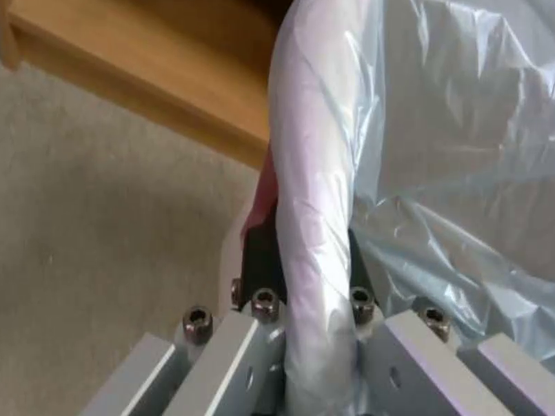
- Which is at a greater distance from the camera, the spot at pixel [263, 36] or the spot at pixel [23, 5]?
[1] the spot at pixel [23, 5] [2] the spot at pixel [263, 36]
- [2] the spot at pixel [263, 36]
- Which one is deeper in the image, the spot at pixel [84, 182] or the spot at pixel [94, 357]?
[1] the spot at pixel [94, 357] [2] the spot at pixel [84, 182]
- [2] the spot at pixel [84, 182]
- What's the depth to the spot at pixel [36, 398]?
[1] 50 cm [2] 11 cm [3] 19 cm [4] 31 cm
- [4] 31 cm
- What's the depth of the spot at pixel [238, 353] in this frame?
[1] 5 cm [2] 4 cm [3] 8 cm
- [3] 8 cm
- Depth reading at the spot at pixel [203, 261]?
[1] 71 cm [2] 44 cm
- [2] 44 cm
